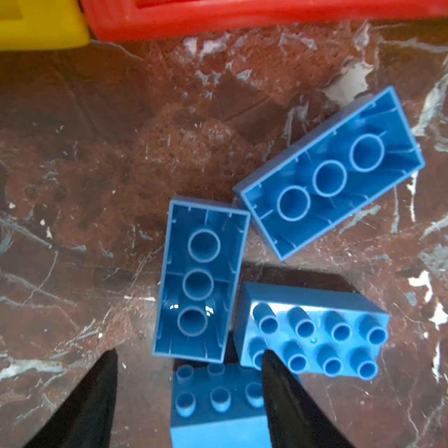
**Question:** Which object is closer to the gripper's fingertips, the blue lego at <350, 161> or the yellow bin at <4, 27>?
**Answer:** blue lego

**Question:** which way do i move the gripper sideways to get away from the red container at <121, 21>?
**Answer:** right

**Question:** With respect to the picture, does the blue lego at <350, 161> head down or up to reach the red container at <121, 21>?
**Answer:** up

